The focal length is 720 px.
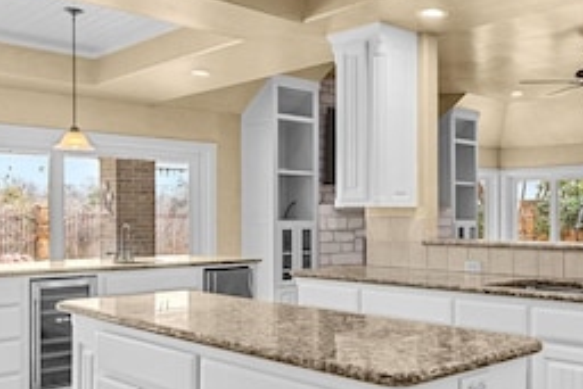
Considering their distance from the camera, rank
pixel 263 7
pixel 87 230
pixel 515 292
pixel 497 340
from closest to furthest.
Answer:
pixel 497 340, pixel 515 292, pixel 263 7, pixel 87 230

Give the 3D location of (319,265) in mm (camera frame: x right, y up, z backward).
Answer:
(322, -733, -7514)

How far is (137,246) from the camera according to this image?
772 centimetres

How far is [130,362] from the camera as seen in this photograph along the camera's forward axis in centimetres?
241

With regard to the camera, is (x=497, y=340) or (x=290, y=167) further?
(x=290, y=167)

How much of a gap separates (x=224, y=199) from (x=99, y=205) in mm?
1182

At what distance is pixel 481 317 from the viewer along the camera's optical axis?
3140 millimetres

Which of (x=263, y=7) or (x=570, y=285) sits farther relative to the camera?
(x=263, y=7)

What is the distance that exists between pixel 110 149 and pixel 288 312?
5411 mm

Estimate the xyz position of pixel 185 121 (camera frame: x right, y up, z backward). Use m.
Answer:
(-1.01, 0.73, -7.82)

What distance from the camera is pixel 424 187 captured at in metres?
4.35

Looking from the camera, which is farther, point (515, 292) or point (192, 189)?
point (192, 189)

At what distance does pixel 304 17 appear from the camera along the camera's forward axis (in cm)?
433

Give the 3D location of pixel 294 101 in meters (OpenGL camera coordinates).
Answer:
(0.08, 0.94, -7.53)

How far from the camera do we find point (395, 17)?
4120mm

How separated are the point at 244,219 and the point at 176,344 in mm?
5673

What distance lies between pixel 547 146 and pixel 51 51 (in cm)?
610

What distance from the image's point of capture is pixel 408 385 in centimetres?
147

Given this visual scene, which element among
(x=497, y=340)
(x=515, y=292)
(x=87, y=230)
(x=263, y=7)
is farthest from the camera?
(x=87, y=230)

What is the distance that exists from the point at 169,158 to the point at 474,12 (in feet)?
14.7

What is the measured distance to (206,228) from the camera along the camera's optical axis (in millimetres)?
7771

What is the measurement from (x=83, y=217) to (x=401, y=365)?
633cm

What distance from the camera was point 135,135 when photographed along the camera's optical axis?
7569mm
